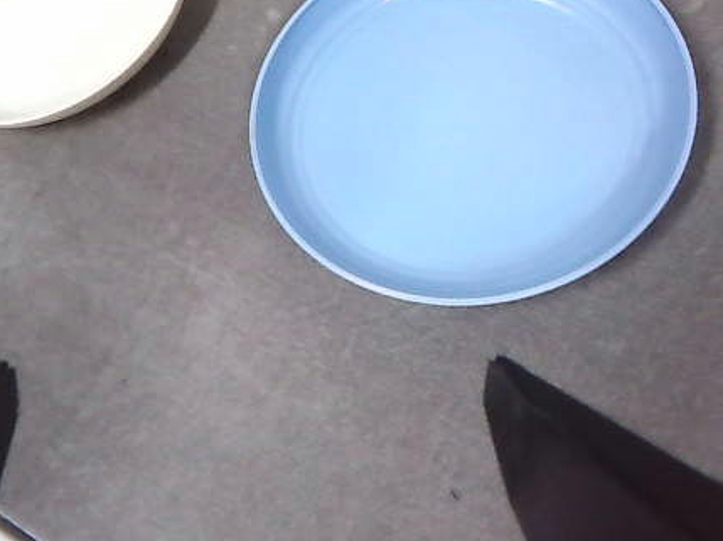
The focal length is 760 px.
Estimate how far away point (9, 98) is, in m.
0.460
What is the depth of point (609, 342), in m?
0.319
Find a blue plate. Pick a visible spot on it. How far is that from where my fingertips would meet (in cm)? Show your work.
Where the fingertips would meet: pixel (257, 384), depth ≈ 12.3 cm
Blue plate: pixel (476, 107), depth ≈ 37.3 cm
Forward = object depth - fingertip depth = 37.3 - 12.3 = 25.0 cm
Right of the fingertips ≈ 10.9 cm
Down from the fingertips ≈ -7.6 cm
Total distance = √(forward² + right² + down²) = √(25.0² + 10.9² + (-7.6)²) = 28.3 cm
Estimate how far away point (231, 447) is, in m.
0.346
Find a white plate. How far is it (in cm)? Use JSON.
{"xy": [63, 0], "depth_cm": 48.6}
